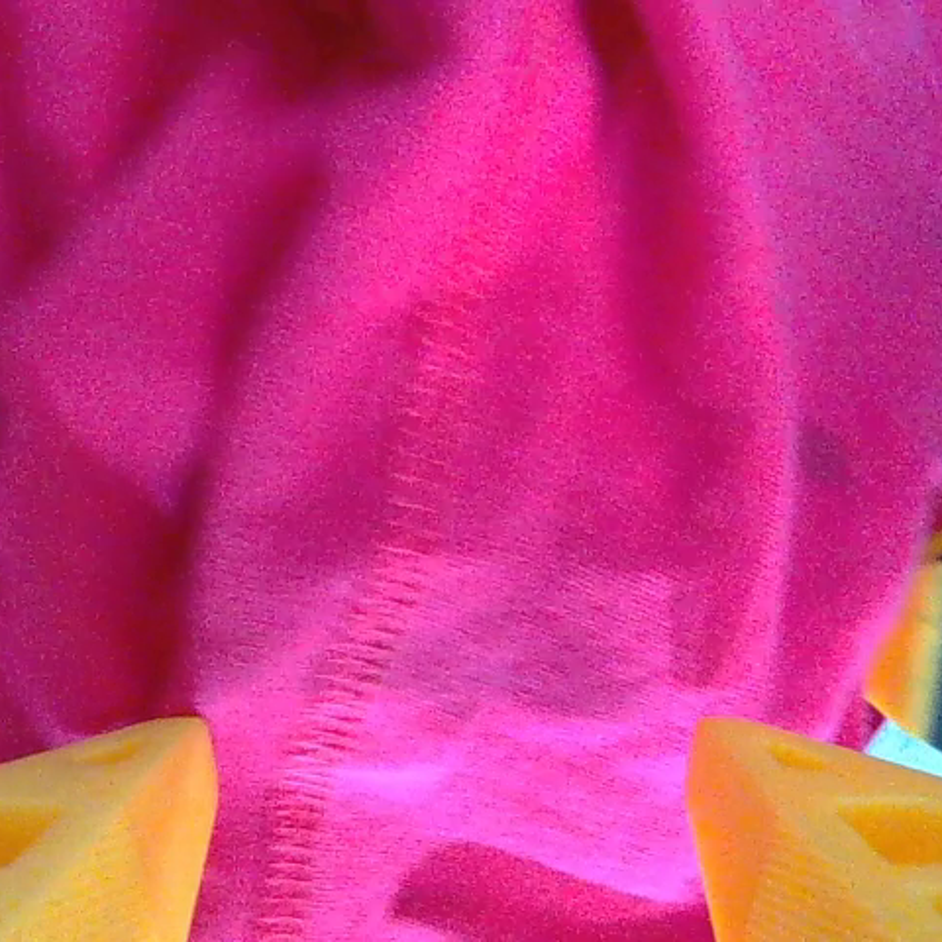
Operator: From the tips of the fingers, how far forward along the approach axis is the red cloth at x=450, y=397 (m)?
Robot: Roughly 0.026 m
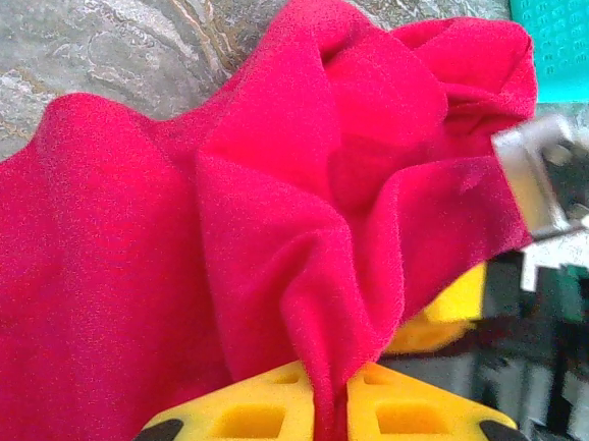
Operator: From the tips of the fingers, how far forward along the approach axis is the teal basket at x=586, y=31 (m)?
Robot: Roughly 0.276 m
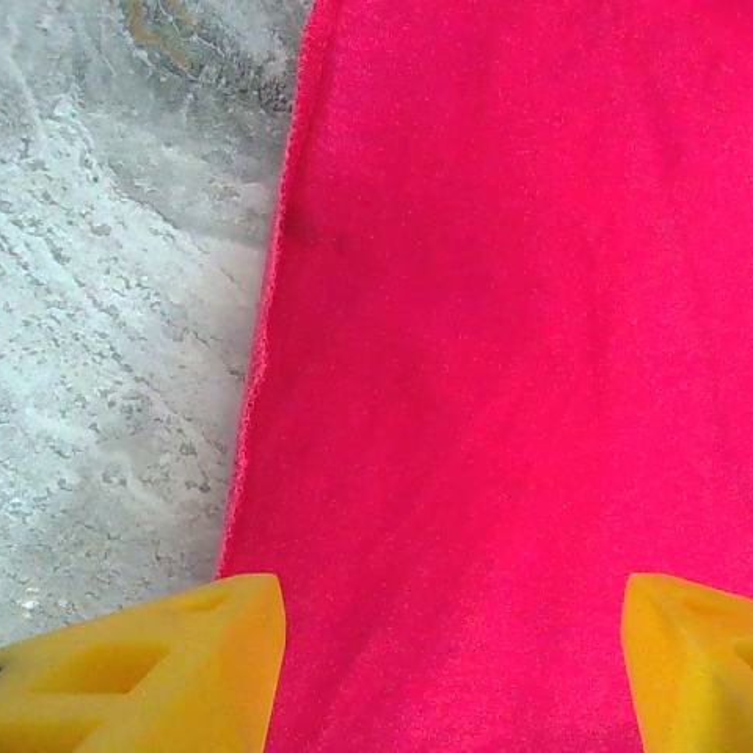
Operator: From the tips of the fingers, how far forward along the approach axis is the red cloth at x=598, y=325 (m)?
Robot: Roughly 0.113 m
